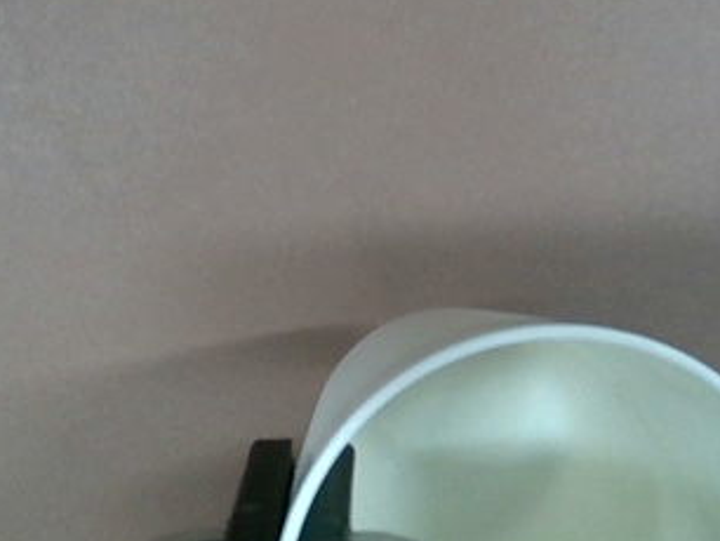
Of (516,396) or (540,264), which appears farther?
(540,264)

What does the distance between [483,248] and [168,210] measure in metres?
0.08

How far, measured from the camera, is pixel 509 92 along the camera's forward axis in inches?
8.92

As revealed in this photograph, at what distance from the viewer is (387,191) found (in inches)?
8.87

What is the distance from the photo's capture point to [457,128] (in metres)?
0.23

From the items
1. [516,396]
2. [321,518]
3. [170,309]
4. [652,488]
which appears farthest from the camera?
[170,309]

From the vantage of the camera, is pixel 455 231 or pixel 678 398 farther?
pixel 455 231

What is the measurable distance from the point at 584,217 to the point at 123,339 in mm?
118

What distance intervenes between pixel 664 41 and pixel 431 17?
61mm

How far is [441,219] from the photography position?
22.7 centimetres

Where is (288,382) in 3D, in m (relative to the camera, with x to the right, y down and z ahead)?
(-0.018, 0.027, 0.226)

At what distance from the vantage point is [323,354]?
0.23 m

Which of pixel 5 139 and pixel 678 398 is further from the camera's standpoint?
pixel 5 139

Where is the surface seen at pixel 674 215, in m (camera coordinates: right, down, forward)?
(0.081, -0.014, 0.234)

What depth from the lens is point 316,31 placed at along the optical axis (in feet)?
0.72

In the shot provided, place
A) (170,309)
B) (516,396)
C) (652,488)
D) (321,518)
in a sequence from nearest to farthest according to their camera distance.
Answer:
(321,518) < (652,488) < (516,396) < (170,309)

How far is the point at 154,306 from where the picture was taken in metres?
0.22

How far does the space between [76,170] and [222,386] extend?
0.06 meters

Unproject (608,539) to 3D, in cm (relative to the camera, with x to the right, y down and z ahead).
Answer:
(4.8, 5.2, 18.2)

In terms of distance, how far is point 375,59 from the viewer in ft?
0.73

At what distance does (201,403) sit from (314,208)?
5.5 cm

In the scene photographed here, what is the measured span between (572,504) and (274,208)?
0.10 metres

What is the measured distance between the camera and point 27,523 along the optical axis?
0.22 metres
